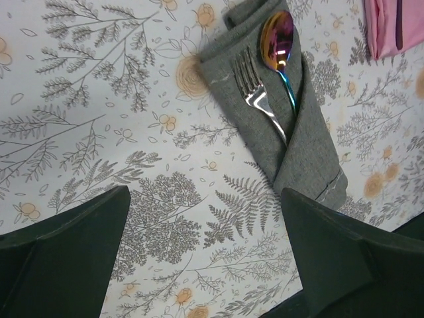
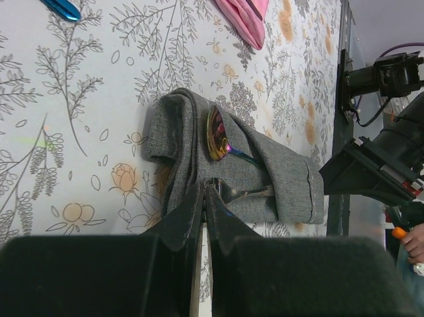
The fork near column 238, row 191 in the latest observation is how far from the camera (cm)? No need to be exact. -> 23 cm
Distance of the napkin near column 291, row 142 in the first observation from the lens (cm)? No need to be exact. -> 28 cm
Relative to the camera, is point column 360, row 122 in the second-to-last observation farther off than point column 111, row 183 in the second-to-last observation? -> yes
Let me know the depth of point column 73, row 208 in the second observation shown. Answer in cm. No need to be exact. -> 15 cm
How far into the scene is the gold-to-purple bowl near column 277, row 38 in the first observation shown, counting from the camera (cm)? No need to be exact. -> 23 cm
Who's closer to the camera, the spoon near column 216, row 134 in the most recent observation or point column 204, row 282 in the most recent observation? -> the spoon near column 216, row 134 in the most recent observation
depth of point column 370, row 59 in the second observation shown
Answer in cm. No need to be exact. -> 87 cm
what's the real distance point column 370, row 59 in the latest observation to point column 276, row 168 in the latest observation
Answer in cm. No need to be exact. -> 85 cm
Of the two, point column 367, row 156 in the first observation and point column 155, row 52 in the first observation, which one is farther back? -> point column 367, row 156 in the first observation
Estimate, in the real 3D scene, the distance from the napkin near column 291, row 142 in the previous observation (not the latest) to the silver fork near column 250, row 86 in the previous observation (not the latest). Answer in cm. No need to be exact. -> 8 cm
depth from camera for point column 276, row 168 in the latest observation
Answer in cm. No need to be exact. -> 26 cm
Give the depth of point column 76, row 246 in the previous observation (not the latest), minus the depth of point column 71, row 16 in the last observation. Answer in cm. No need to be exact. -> -6 cm
